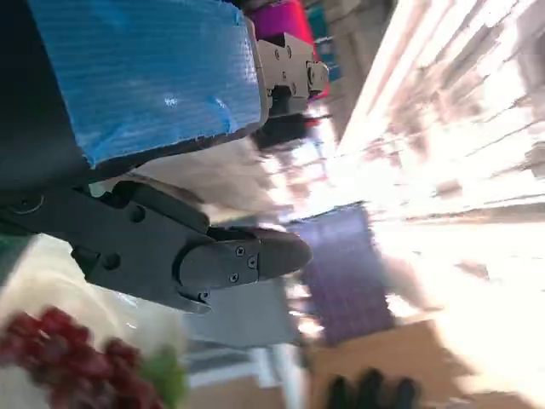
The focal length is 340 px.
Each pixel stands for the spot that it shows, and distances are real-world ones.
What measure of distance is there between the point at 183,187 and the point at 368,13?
3799mm

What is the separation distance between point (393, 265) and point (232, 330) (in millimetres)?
4625

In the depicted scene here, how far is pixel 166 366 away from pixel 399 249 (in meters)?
5.403

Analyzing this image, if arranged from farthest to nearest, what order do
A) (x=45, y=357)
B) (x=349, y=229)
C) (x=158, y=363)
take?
(x=349, y=229), (x=158, y=363), (x=45, y=357)

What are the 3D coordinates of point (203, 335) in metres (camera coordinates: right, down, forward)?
(-0.247, 0.466, 1.206)

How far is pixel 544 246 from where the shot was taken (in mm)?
2927

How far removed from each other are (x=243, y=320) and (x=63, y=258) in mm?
951

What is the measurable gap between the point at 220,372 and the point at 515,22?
3.276m

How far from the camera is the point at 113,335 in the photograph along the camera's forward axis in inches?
13.47

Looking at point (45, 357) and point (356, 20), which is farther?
point (356, 20)

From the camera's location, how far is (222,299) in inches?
46.98

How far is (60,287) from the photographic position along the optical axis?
30.4 centimetres

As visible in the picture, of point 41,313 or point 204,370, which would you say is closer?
point 41,313

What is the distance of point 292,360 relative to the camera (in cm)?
132.1

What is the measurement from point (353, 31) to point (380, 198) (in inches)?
97.86

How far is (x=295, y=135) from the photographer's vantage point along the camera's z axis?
2161 millimetres

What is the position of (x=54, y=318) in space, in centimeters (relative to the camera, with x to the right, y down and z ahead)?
(-17.0, 8.7, 25.8)

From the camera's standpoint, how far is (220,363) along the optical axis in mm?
1560

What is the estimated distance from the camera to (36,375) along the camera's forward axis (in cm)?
25.3

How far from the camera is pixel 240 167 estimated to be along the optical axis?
2.563 meters

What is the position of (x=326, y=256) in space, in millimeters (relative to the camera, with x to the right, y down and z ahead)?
(253, 231, 1537)

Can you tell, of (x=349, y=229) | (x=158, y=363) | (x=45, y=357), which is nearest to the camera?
(x=45, y=357)
